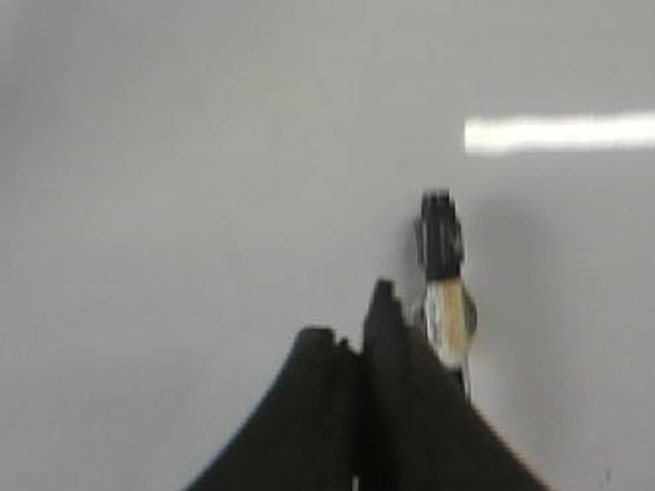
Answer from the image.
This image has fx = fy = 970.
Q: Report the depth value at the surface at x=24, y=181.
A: About 46.4 cm
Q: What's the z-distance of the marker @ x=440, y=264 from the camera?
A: About 42.8 cm
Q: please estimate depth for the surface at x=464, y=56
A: About 44.7 cm
